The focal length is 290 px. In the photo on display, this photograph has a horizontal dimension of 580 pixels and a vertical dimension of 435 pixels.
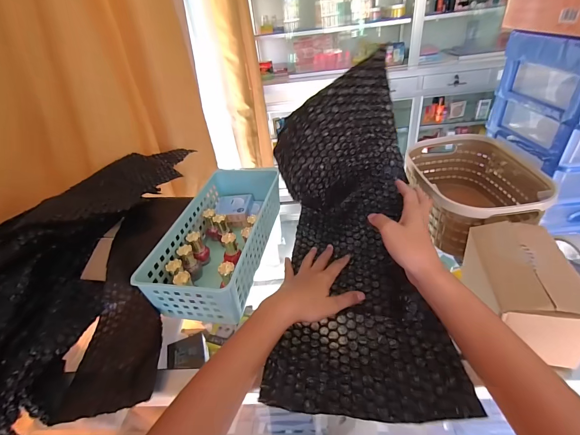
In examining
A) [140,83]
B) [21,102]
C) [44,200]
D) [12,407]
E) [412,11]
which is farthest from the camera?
[412,11]

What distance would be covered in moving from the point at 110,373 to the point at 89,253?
0.696 feet

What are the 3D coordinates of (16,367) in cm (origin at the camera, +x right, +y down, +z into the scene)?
(-31.5, 17.2, 34.2)

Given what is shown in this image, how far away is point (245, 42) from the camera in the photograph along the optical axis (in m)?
1.383

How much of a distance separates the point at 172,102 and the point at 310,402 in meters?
0.728

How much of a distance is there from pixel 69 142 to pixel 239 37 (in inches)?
37.19

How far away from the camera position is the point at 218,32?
1.135m

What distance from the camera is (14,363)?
0.342 m

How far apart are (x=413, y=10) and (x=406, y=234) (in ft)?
5.528

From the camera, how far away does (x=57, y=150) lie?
1.849ft

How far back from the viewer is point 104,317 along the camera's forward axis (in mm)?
424

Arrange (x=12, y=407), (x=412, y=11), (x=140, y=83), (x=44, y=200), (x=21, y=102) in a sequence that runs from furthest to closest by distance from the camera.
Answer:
(x=412, y=11) → (x=140, y=83) → (x=44, y=200) → (x=21, y=102) → (x=12, y=407)

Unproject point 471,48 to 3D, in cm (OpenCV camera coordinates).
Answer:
(111.7, -104.2, 177.7)

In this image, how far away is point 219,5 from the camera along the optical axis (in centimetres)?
108.5

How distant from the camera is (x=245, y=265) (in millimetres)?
403

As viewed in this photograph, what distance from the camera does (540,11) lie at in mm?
365

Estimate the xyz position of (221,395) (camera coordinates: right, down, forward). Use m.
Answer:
(-0.066, 0.172, 0.289)

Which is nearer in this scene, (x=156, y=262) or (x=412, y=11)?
(x=156, y=262)

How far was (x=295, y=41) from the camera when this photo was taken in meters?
1.812

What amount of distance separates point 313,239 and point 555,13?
433mm

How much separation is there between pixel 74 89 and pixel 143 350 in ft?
1.725

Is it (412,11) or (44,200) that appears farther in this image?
(412,11)

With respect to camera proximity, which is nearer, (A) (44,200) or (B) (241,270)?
(B) (241,270)
